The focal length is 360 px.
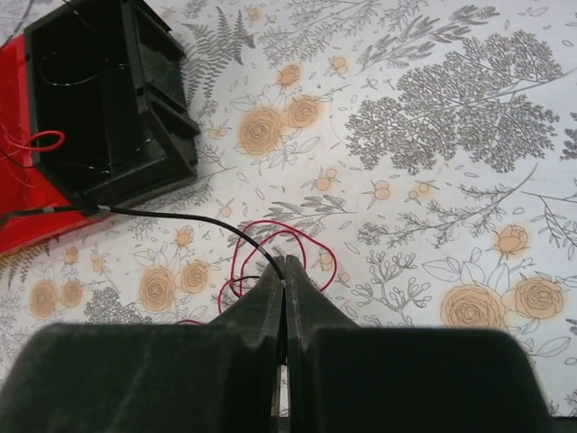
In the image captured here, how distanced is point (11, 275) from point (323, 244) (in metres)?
0.359

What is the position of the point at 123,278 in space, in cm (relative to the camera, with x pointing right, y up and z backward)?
(-16.0, -5.6, -33.9)

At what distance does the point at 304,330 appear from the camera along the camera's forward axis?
7.4 centimetres

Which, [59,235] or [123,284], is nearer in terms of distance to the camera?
[123,284]

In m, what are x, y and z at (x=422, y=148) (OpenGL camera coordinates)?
(0.100, 0.054, -0.265)

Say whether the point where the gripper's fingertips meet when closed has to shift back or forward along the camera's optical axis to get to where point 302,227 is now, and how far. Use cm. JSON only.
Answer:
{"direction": "forward", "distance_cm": 13.8}

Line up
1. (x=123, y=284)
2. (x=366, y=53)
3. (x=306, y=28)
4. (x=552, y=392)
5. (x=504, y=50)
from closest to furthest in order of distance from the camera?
(x=552, y=392) < (x=504, y=50) < (x=366, y=53) < (x=306, y=28) < (x=123, y=284)

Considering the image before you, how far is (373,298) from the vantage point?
0.260 metres

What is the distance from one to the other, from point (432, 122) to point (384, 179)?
2.17 inches

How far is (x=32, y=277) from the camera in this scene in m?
0.381

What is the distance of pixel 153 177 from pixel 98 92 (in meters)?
0.156

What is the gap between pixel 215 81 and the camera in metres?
0.340

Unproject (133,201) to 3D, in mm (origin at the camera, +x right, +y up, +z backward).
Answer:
(-139, 17, -316)

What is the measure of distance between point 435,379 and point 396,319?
23.7cm

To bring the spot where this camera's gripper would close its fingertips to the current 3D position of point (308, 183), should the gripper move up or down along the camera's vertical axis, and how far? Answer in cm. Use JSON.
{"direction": "up", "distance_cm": 4.9}

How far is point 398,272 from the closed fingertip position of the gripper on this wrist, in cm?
13.6

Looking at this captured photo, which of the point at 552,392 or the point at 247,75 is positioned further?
the point at 247,75

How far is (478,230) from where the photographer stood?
244mm

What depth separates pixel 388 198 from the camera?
0.268m

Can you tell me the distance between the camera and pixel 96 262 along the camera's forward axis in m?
0.353

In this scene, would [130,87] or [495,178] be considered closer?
[495,178]

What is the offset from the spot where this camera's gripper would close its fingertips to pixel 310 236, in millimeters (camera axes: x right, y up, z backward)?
(19, 6, -134)

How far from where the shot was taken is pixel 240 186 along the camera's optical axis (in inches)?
12.29

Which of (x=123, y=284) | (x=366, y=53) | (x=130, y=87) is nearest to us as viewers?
(x=366, y=53)

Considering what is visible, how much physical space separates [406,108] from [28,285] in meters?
0.420

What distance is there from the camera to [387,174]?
0.271 m

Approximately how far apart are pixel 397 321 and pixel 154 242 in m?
0.226
